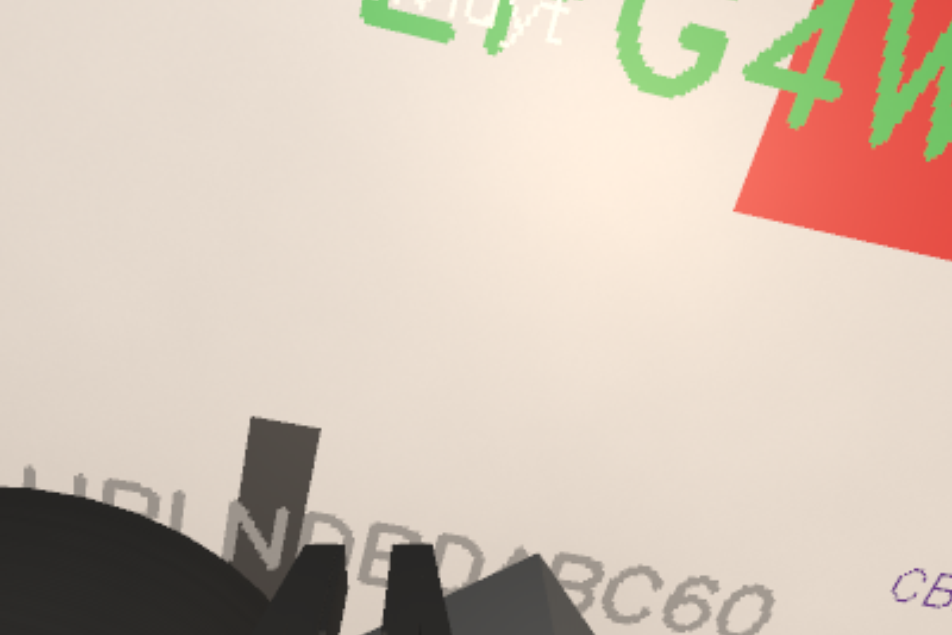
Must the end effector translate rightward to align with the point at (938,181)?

Yes.

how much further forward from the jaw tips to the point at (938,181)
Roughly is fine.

Looks like 1 inch.

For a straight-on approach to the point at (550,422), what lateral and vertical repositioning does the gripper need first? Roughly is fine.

Go 1 inch right and 0 inches up.

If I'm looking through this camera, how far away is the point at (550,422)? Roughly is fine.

That's 5 inches.

